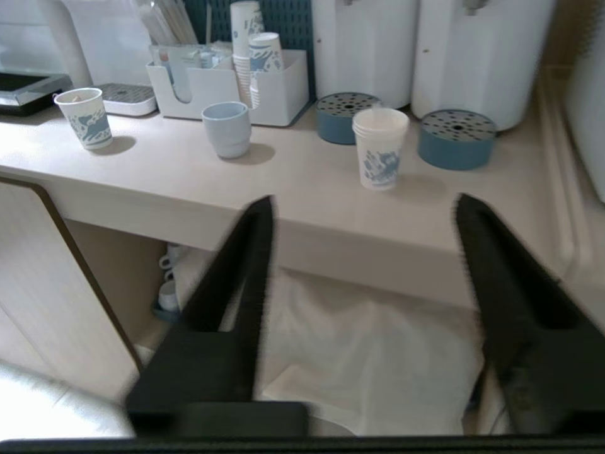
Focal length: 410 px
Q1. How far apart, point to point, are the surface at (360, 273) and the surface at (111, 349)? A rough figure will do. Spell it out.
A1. seven hundred sixty-eight millimetres

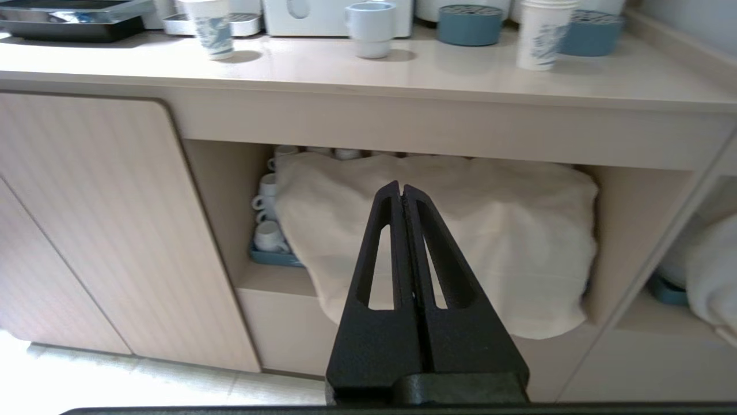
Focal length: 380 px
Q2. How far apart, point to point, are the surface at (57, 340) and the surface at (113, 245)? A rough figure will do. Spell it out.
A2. six hundred seventeen millimetres

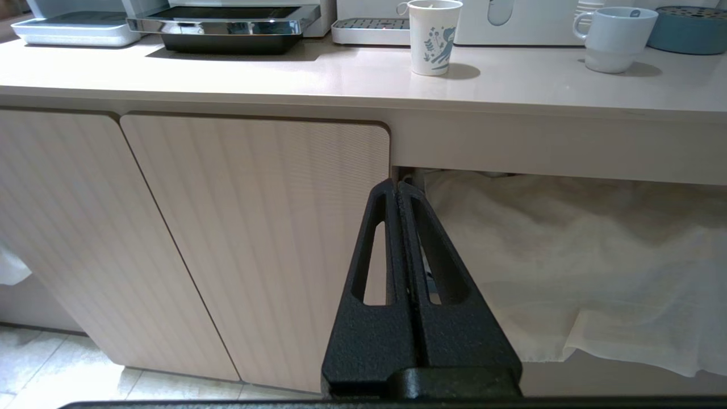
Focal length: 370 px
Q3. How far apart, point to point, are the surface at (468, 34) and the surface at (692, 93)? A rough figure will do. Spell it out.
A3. three hundred twenty-eight millimetres

